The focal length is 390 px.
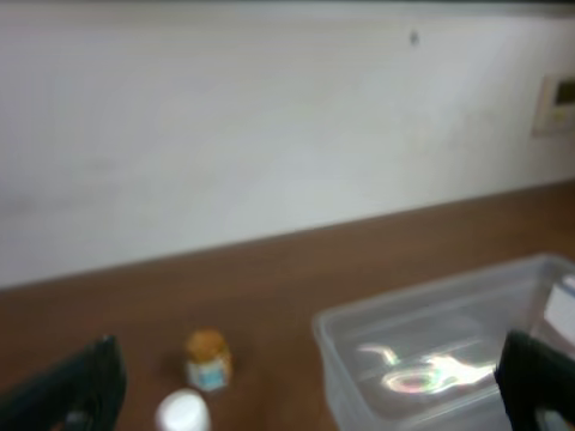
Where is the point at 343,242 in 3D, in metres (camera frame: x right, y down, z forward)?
(0.101, 0.048, 0.697)

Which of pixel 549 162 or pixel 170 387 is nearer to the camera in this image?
pixel 170 387

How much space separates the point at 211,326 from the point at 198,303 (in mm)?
57

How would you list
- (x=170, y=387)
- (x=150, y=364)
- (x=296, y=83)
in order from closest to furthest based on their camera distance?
(x=170, y=387) → (x=150, y=364) → (x=296, y=83)

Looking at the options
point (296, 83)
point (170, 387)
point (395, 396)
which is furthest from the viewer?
point (296, 83)

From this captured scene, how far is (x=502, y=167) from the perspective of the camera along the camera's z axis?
0.84 metres

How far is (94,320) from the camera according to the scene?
0.54 metres

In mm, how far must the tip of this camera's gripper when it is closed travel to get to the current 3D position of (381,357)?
360

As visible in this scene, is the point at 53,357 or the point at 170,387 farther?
the point at 53,357

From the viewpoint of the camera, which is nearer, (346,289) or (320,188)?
(346,289)

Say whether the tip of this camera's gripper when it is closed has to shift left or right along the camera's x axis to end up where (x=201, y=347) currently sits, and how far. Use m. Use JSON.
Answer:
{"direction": "left", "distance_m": 0.094}

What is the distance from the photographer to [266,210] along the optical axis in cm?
70.5

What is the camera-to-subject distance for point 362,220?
77.4cm

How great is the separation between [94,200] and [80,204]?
1.9 centimetres

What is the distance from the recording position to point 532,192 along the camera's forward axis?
2.845 feet

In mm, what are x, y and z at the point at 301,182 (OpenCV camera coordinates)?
(26, -59, 704)

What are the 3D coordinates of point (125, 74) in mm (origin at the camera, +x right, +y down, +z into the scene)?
(-224, -195, 553)

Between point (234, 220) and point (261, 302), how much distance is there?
18.8 centimetres

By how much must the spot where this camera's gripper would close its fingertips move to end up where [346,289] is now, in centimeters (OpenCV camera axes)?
(8.2, 7.5, 47.6)

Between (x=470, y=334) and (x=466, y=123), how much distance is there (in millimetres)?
475

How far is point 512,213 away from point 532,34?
0.36 m

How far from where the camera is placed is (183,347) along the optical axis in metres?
0.48

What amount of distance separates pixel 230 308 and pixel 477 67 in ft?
2.06

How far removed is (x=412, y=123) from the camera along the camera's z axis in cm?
72.6

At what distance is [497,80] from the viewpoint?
0.74 metres

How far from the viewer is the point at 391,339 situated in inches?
16.16

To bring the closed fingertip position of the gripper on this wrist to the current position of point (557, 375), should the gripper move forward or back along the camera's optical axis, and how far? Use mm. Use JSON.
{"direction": "back", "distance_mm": 26}
